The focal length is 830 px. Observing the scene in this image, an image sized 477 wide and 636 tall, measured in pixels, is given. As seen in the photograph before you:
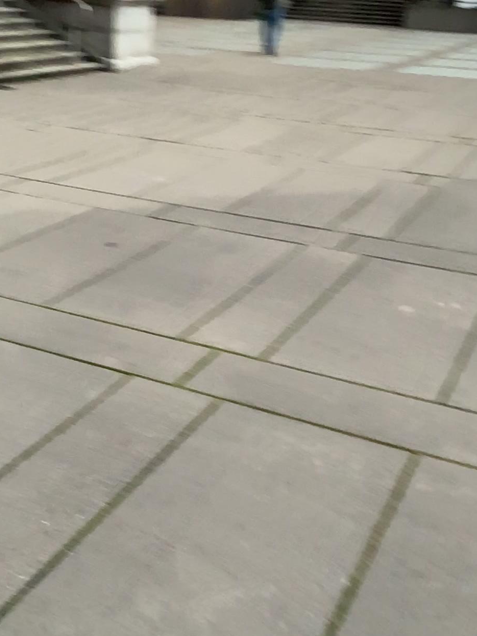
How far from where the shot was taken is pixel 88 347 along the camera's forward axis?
3.48 m

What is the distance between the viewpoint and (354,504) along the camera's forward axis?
2580mm

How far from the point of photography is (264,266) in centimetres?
457

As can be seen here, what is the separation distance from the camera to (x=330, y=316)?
3973 millimetres

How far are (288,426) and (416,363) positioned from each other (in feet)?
2.71

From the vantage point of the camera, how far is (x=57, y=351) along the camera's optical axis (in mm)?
3424

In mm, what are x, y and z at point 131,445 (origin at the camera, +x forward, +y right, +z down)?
(2798, -362, 432)

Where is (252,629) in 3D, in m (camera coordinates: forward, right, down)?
(2.06, 0.03, 0.76)

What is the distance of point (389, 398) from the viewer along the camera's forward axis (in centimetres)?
325

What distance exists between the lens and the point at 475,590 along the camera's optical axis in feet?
7.41

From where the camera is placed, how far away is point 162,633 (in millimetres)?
2020

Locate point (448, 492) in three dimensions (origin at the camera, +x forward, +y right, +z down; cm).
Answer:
(268, 66, 55)

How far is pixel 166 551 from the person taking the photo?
7.55ft
